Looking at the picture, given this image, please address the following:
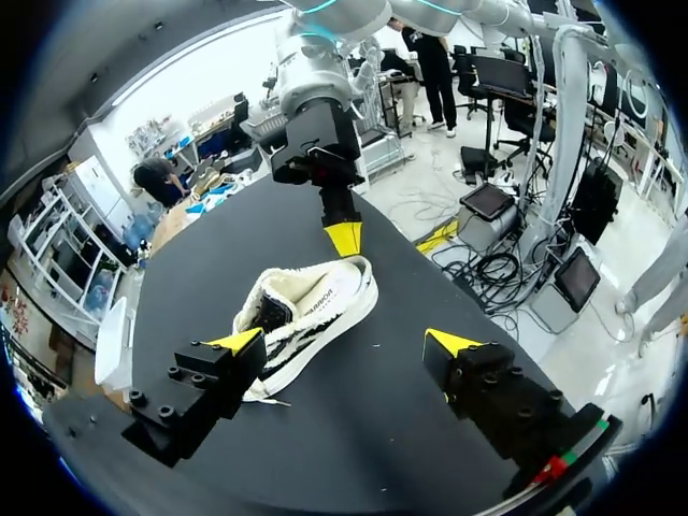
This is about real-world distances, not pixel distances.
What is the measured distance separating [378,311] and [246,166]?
1424 millimetres

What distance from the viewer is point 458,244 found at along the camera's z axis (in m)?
1.145

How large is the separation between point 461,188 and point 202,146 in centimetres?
400.7

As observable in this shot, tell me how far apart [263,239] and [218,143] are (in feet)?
12.685

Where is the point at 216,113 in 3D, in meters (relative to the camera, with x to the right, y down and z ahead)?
(-2.463, -2.657, 3.203)

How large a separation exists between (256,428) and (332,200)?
31.0cm

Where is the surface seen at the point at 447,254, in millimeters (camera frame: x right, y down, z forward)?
(538, 6, 1124)

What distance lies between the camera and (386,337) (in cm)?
27.0

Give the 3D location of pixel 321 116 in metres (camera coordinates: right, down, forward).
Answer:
(-0.027, -0.154, 0.223)

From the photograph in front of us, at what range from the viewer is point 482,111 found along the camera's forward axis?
8.383ft

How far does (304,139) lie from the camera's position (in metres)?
0.226

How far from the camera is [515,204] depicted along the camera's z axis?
2.899 ft

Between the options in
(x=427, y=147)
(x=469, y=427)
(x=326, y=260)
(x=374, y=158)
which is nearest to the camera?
(x=469, y=427)

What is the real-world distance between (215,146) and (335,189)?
4.094 meters

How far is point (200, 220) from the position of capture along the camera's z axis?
0.617 metres

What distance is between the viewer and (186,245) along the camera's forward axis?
54.8cm

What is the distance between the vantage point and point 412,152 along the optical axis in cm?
207.7

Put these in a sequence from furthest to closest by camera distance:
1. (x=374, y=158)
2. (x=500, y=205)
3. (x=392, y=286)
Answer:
(x=374, y=158)
(x=500, y=205)
(x=392, y=286)

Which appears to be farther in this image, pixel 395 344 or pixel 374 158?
pixel 374 158

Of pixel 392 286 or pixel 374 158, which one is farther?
pixel 374 158

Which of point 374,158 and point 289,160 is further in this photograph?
point 374,158

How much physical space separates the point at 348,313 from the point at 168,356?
388mm

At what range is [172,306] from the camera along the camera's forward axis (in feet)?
1.317
